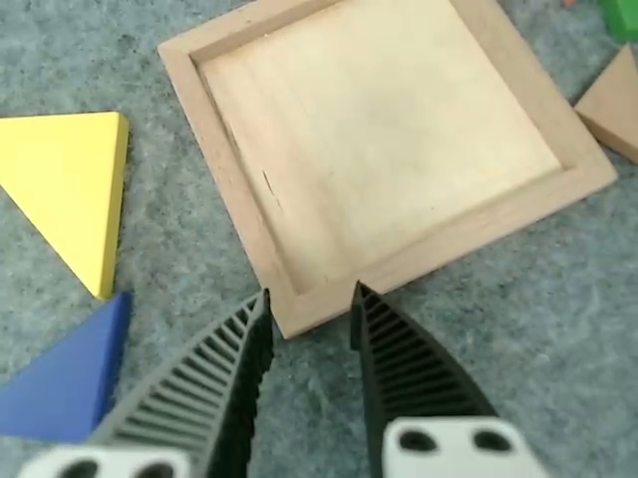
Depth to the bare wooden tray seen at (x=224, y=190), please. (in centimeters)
About 15.2 cm
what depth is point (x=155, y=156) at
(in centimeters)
About 16.0 cm
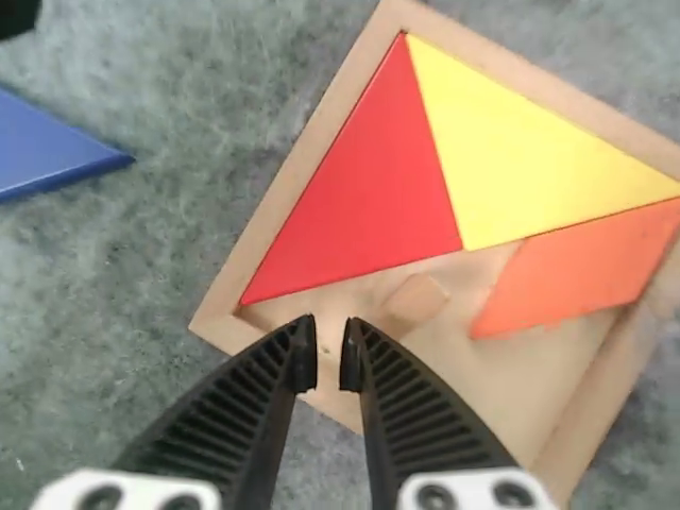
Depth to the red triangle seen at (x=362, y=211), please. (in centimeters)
About 14.5 cm
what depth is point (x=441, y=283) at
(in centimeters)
About 14.6 cm
